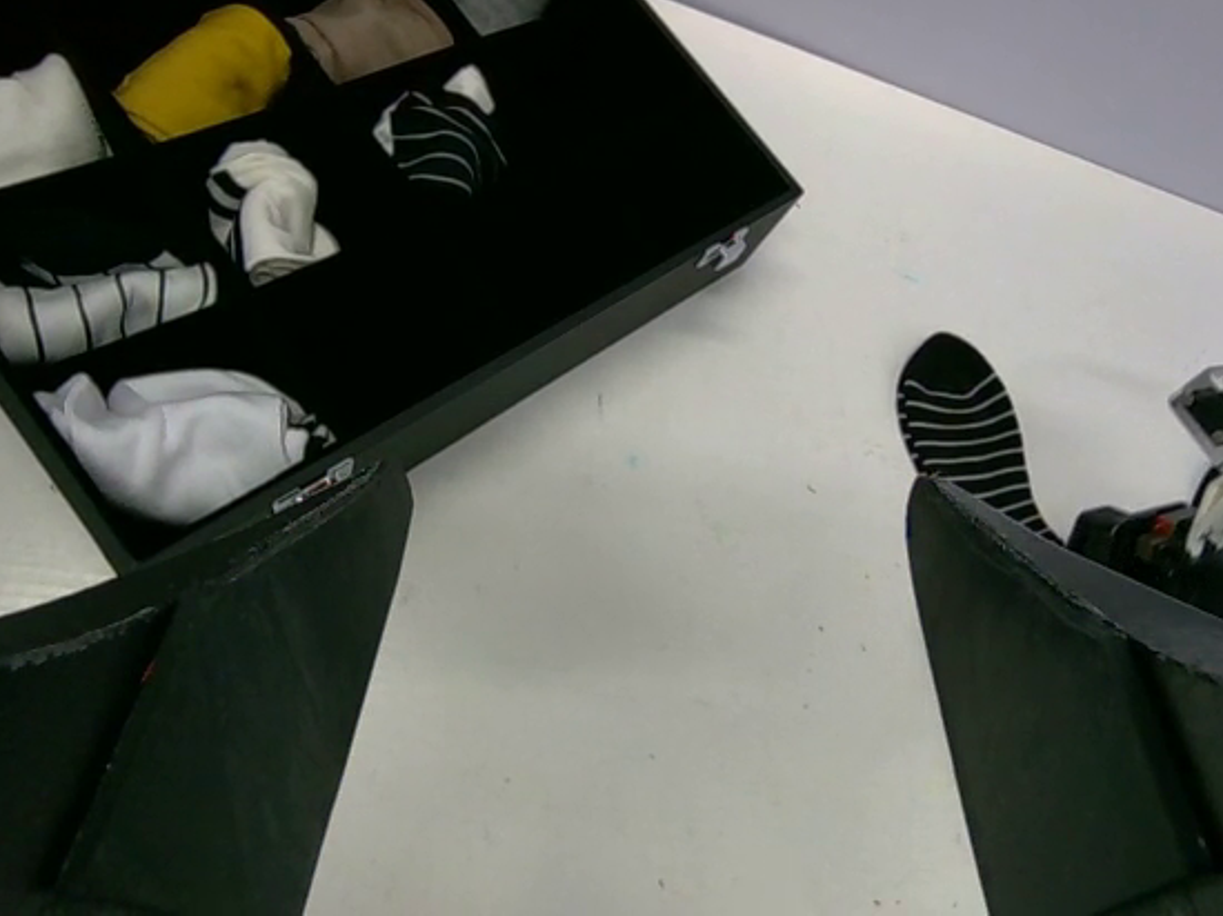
- The sock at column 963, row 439 stays put; if you carried the fabric at column 221, row 72 there, would you move it right or left across the image?
- right
- Does the fabric at column 221, row 72 need to move down or up in the image so that it reaches the sock?
- down
- Can you confirm whether the fabric at column 221, row 72 is wider than 80 millimetres? (Y/N)
- N
